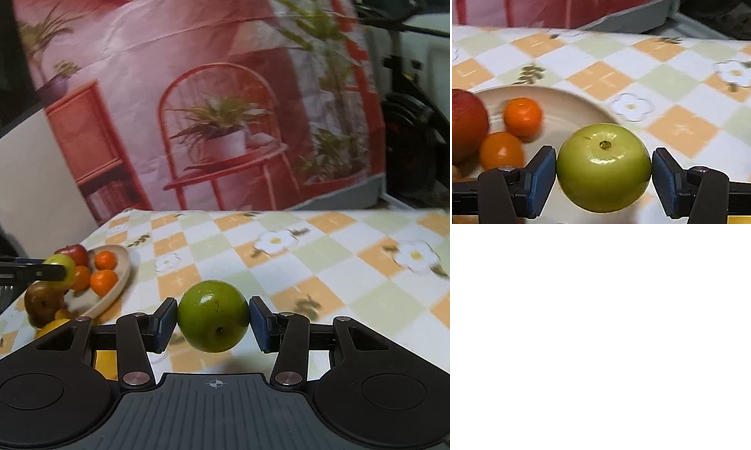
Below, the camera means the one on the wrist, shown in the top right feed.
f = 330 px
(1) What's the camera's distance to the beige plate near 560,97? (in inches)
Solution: Roughly 12.2 in.
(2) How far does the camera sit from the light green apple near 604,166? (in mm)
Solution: 136 mm from the camera.
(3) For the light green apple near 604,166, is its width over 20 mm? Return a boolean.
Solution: true
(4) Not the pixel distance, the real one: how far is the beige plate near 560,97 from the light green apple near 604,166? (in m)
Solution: Close to 0.179 m.
